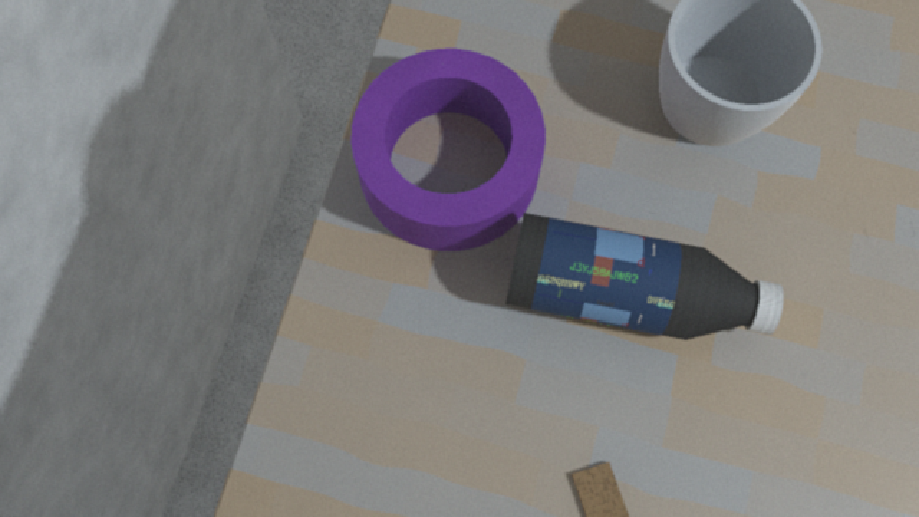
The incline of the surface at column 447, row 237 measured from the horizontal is 90 deg.
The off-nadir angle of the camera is 17 deg.
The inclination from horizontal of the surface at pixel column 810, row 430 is 0 deg.
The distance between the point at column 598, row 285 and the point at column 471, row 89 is 148 mm.
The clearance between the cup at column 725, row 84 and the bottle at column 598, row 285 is 73 mm.
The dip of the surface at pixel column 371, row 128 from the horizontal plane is 0 deg.
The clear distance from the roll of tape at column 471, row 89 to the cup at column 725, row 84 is 78 mm.
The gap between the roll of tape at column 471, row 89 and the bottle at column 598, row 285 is 5 mm.
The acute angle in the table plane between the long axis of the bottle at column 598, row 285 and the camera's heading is 79 deg.
